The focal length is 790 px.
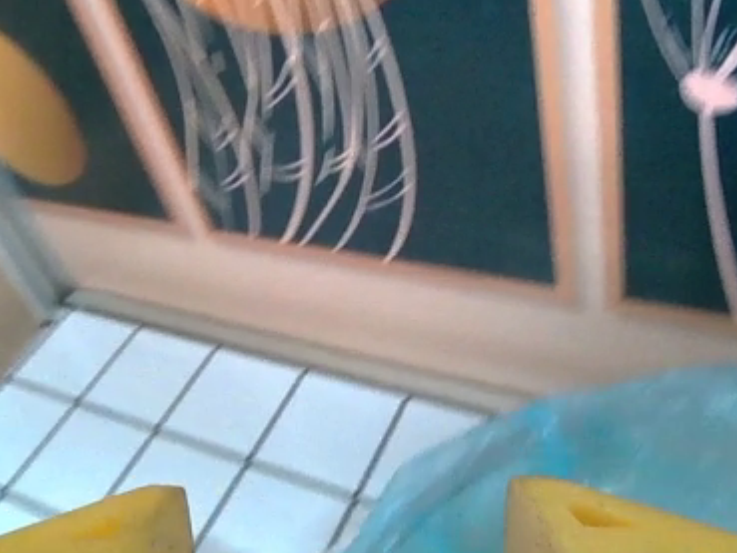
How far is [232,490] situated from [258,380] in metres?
0.110

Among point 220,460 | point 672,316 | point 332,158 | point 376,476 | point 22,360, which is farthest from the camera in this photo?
point 22,360

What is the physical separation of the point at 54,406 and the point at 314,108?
40.6 centimetres

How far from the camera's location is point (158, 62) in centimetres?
57.0

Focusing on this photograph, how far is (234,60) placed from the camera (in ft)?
1.755

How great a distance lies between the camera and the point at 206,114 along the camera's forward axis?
0.589 meters

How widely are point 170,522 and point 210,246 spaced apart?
643 mm

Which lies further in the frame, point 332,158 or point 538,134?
point 332,158

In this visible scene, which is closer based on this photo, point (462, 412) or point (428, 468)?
point (428, 468)

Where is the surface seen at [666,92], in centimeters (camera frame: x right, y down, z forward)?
(15.6, -9.7, 41.8)

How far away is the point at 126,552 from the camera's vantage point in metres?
0.073

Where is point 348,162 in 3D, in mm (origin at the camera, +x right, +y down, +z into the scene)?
(-15, -81, 559)

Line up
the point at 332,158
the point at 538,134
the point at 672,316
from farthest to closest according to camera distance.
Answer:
the point at 332,158 > the point at 672,316 > the point at 538,134

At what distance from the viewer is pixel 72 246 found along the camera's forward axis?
0.831 m

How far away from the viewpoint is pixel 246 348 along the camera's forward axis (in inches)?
29.11

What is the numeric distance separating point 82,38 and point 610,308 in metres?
0.438

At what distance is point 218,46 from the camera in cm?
53.2

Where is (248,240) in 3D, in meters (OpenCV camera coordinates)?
(-0.104, -0.031, 0.678)

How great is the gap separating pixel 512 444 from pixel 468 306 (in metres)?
0.326

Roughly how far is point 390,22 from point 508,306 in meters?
0.234

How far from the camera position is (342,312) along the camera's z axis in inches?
27.22

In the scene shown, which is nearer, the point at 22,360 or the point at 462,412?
the point at 462,412

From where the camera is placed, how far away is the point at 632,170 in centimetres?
46.1
